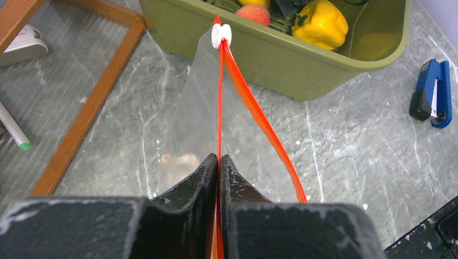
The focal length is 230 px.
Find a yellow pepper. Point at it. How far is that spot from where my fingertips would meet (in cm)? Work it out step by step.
Where the fingertips would meet: at (218, 158), depth ≈ 14.9 cm
Yellow pepper: at (320, 28), depth ≈ 38.4 cm
Ahead = object depth - fingertip depth = 38.4 - 14.9 = 23.5 cm
Right of the fingertips ≈ 15.9 cm
Down from the fingertips ≈ -18.8 cm
Distance = sqrt(ahead^2 + right^2 + down^2) = sqrt(23.5^2 + 15.9^2 + (-18.8)^2) = 34.0 cm
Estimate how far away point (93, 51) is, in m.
0.39
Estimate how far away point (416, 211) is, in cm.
41.4
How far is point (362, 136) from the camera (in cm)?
43.7
